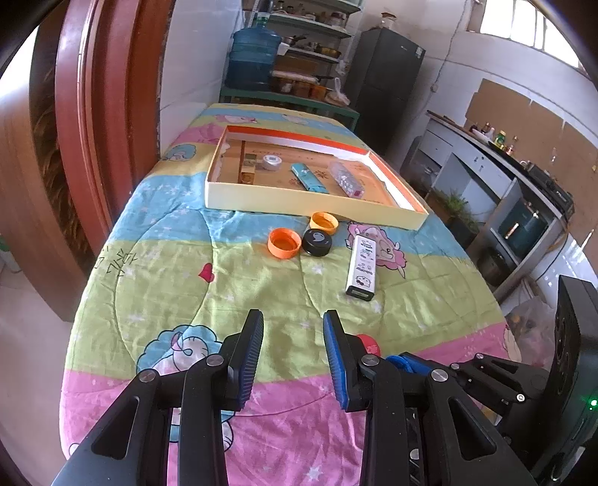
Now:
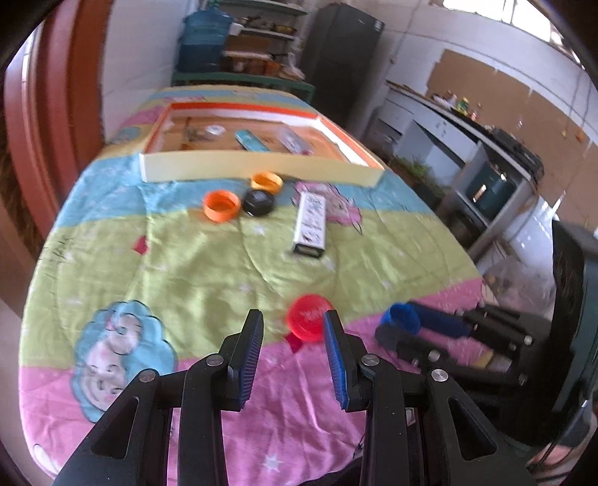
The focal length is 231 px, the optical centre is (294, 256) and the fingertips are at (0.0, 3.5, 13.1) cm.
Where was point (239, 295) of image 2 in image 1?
[299, 330]
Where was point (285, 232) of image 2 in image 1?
[340, 273]
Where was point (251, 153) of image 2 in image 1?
[311, 192]
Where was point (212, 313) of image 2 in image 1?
[276, 344]
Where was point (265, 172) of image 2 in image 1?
[322, 213]
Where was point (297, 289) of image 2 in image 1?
[349, 328]
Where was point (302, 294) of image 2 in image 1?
[353, 333]
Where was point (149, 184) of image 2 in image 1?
[211, 210]
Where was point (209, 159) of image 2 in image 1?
[272, 195]
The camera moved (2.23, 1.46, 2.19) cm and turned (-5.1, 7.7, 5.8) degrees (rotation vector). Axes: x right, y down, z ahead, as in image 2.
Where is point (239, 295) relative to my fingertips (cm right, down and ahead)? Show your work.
Match in image 1: (299, 330)
Lens distortion: too large to triangulate
Depth ≈ 14.6 cm
Right of the camera = (x − centre x) × depth / focal length = (239 − 294) × 14.6 / 231 = -3.5 cm
Down from the camera = (y − centre y) × depth / focal length = (295 − 256) × 14.6 / 231 = 2.5 cm
From the fingertips = (right, down, depth) − fingertips = (-3.5, 2.5, 14.6) − (0.0, 3.5, 13.1) = (-3.5, -1.0, 1.5) cm
If I closed now, would that point be between the fingertips? no
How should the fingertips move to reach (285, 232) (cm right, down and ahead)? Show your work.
Match in image 1: (340, 273)
Lens distortion: small
Corrected for the turn = (340, 273) rotated by (5.1, -7.7, -5.8) degrees = (309, 249)
Parallax in x = 309 − 285 = 24 px
Pixels from centre = 309 − 294 = 15 px
Depth = (focal length × move right − pixels from centre × move ahead) / parallax = (231 × 2.23 − 15 × 2.19) / 24 = (515.13 − 32.85) / 24 = 482.28 / 24 = 20.1 cm
Right of the camera = (x − centre x) × depth / focal length = (285 − 294) × 20.1 / 231 = -0.8 cm
Down from the camera = (y − centre y) × depth / focal length = (232 − 256) × 20.1 / 231 = -2.1 cm
From the fingertips = (right, down, depth) − fingertips = (-0.8, -2.1, 20.1) − (0.0, 3.5, 13.1) = (-0.8, -5.6, 7.0) cm
If I closed now, would that point be between the fingertips? no
